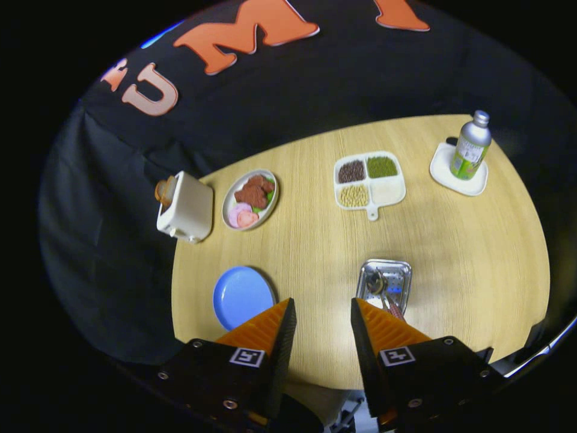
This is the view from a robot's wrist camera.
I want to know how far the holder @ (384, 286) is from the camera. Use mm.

Its depth is about 284 millimeters.

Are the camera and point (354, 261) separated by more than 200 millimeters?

yes

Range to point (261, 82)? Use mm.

That's 442 millimeters.

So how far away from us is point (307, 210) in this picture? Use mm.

I'd estimate 460 millimeters.

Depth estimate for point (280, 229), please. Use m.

It's roughly 0.474 meters from the lens.

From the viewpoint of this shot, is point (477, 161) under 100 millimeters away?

no

